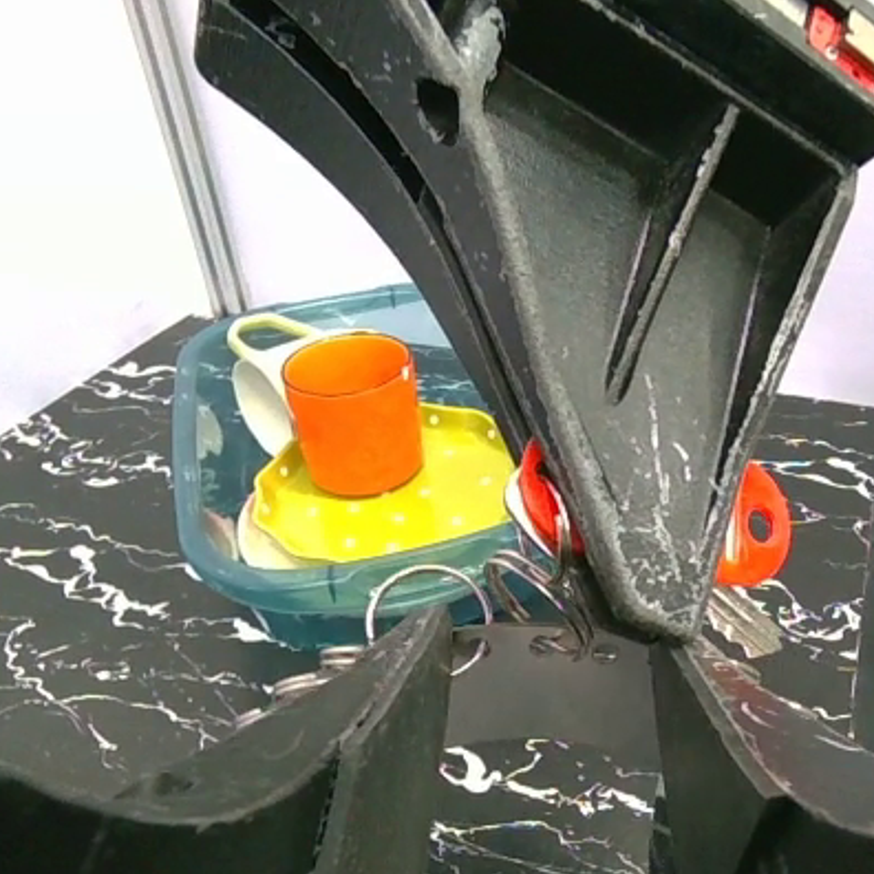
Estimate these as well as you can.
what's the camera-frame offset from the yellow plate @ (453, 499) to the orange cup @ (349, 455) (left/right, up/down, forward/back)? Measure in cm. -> 6.7cm to the left; 2.9cm up; 2.1cm back
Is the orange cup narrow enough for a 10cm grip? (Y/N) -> Y
